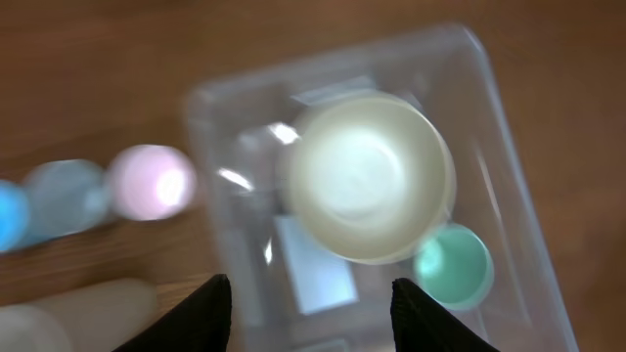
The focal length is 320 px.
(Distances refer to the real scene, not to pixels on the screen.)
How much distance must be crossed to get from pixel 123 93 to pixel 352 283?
0.372 meters

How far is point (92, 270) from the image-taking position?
38.5cm

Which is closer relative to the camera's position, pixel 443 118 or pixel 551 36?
pixel 443 118

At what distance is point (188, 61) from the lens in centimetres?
40.2

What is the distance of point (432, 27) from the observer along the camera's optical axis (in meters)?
0.405

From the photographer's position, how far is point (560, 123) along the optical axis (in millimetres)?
400

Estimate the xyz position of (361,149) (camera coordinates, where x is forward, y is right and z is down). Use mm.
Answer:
(363, 54, -32)

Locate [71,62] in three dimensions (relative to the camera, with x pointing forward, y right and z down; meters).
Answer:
(0.401, -0.309, -0.147)

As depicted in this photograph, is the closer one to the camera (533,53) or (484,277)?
(484,277)

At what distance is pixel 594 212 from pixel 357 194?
12.03 inches

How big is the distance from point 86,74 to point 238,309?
0.352 m

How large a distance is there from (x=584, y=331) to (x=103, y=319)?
55.0 cm

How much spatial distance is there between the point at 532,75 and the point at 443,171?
230 millimetres

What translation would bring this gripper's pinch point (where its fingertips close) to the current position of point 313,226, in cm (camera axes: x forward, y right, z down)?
(22.5, 0.0, 1.6)

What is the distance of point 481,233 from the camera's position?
389 millimetres

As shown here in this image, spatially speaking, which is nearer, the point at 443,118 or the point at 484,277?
the point at 484,277

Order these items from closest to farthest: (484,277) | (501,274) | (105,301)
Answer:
1. (484,277)
2. (105,301)
3. (501,274)

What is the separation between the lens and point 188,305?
7.2 cm

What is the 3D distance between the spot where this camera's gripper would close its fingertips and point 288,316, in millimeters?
319

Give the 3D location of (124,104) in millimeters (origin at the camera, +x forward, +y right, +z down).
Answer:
(398, -239, -93)

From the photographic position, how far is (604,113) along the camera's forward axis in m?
0.401

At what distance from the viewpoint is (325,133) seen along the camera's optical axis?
357mm

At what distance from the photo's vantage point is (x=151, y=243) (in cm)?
38.8

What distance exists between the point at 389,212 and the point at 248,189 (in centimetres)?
17.1

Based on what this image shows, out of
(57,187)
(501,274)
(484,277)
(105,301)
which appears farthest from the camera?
(501,274)

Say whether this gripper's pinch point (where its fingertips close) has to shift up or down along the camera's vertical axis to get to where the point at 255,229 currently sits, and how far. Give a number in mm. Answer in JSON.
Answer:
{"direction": "down", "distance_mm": 30}

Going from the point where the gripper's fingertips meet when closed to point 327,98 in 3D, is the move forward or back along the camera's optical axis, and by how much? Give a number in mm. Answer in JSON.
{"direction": "forward", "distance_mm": 224}
